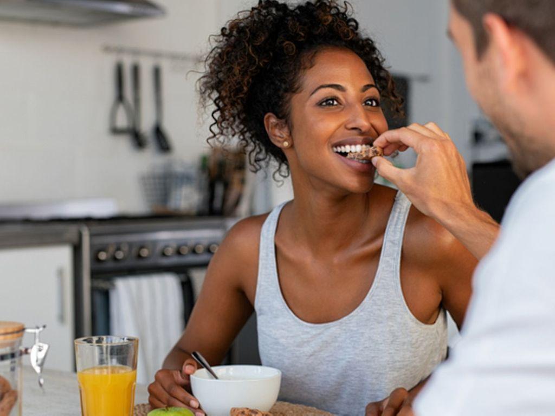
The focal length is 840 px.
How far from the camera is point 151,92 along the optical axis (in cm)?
403

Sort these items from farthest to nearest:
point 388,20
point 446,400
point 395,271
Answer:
point 388,20 > point 395,271 > point 446,400

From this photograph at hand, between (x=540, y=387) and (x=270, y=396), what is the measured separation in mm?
665

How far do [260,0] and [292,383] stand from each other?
814 mm

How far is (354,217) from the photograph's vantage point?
1710 mm

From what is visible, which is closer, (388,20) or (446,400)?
(446,400)

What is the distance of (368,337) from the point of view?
5.21ft

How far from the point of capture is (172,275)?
10.8ft

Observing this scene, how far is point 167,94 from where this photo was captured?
4094 mm

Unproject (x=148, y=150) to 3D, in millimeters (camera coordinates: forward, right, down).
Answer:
(4023, -620, -277)

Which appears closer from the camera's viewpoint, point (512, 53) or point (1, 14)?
point (512, 53)

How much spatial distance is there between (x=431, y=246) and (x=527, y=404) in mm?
926

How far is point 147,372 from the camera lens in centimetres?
317

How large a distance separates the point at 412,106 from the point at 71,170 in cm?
225

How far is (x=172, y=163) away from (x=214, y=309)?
2.33 m

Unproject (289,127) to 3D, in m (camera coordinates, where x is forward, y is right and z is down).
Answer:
(1.74, 0.02, -0.17)

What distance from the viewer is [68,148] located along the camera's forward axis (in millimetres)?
3768

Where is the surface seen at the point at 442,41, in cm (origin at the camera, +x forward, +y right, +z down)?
(512, 101, -101)

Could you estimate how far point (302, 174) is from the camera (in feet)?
5.76

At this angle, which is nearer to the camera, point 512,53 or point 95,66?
point 512,53

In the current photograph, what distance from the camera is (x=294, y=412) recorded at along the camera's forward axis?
1.33 m

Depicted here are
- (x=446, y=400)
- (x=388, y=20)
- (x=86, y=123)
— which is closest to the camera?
(x=446, y=400)

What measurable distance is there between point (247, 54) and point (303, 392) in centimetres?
70
